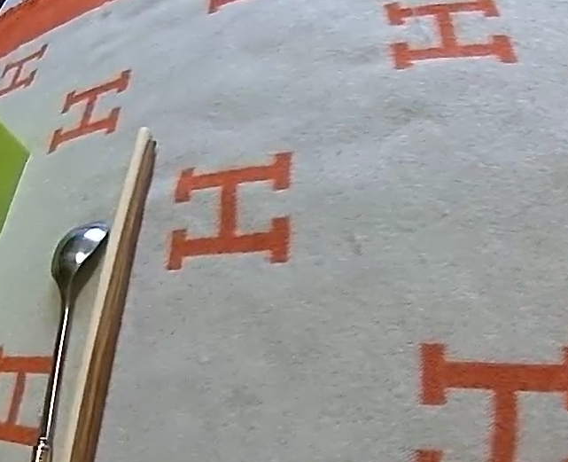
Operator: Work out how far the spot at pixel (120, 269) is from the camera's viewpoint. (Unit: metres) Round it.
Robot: 0.20 metres or so.
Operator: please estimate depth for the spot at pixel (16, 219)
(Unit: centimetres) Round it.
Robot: 25 centimetres.
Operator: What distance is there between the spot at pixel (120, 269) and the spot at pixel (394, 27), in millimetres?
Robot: roughly 146 millimetres
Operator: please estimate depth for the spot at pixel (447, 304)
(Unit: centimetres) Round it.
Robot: 15 centimetres, roughly.
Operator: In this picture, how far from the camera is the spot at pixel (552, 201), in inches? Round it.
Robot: Estimated at 6 inches.
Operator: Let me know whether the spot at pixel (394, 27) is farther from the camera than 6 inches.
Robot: yes
